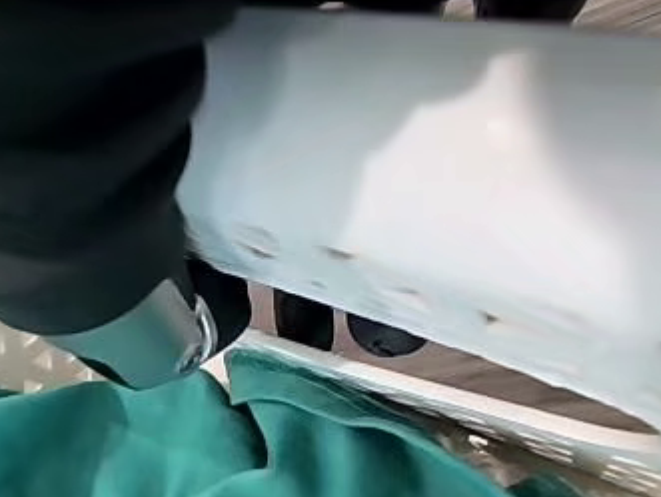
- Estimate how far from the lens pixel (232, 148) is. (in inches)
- That's 2.7 in.
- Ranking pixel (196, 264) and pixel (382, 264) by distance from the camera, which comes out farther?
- The farther one is pixel (196, 264).
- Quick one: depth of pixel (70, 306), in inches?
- The camera is 2.7 in from pixel (70, 306).
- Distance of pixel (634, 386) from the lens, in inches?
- Looks like 2.6 in.
